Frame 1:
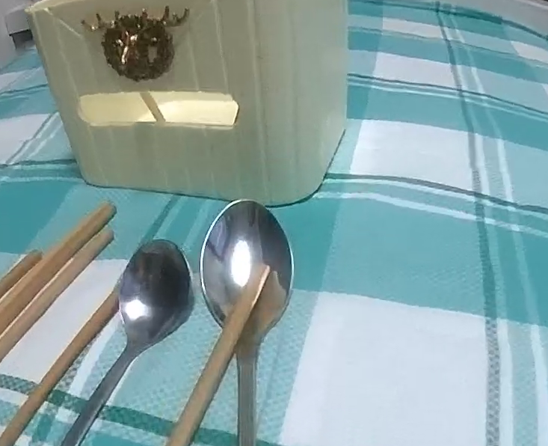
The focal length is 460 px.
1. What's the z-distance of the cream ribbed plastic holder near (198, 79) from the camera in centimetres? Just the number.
21
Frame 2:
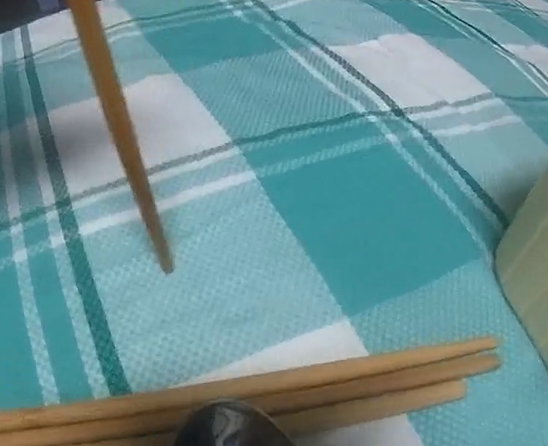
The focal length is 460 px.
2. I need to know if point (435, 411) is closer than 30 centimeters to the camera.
Yes
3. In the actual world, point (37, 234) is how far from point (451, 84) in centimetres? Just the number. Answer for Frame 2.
25
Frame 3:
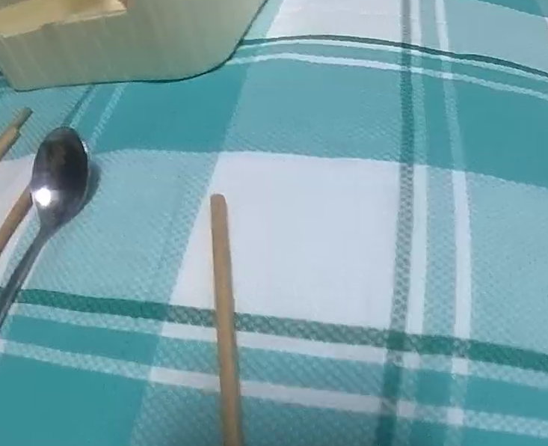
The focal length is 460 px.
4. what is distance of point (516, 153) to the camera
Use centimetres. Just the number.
19
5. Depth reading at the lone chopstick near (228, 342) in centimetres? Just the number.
15
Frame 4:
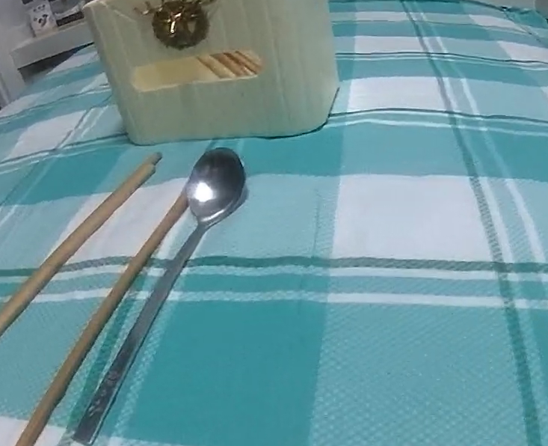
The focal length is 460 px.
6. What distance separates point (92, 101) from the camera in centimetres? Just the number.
49
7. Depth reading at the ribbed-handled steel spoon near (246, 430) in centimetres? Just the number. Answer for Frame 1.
15
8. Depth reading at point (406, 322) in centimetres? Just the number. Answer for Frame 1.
19
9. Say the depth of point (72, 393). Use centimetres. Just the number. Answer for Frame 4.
17
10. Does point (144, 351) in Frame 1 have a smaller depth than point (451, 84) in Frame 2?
Yes
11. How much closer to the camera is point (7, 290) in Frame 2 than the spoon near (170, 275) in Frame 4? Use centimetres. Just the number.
7
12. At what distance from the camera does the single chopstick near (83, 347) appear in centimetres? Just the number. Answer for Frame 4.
18
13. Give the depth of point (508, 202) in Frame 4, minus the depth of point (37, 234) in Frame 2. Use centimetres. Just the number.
6
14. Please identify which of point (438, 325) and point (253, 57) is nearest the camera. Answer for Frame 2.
point (438, 325)
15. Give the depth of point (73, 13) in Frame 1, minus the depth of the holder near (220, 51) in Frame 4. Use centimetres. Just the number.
-9
